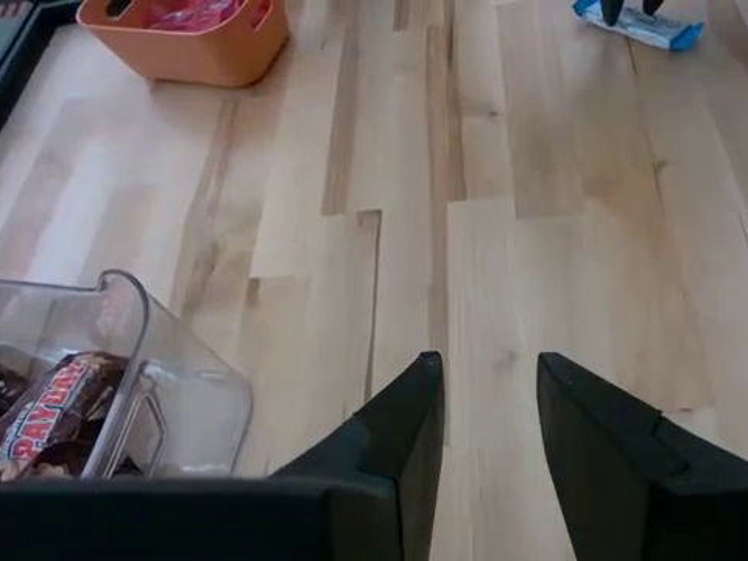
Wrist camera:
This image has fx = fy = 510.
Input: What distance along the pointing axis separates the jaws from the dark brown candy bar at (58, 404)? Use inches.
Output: 5.0 in
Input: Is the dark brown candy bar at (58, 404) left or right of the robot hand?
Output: left
